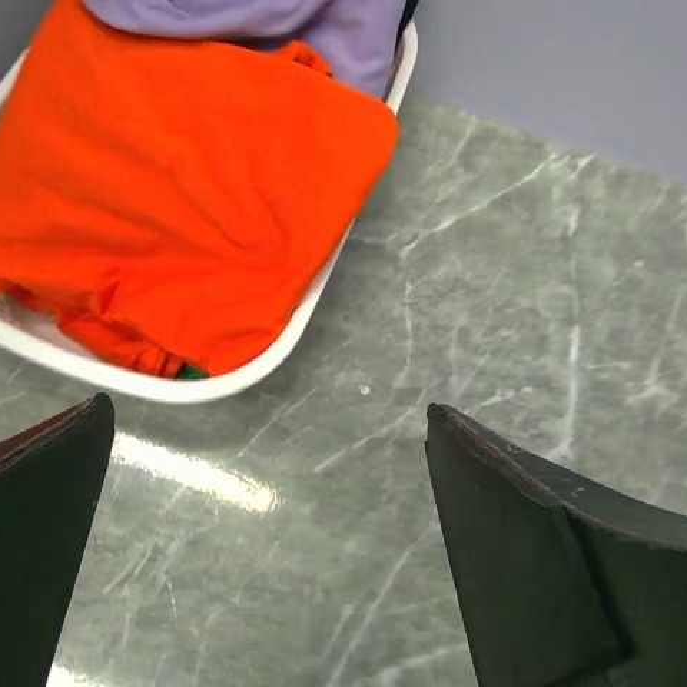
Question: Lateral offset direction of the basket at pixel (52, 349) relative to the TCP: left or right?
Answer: Left.

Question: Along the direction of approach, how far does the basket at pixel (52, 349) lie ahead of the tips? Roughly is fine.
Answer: 10 cm.

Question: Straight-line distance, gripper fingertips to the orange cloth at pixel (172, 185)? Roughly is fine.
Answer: 22 cm.

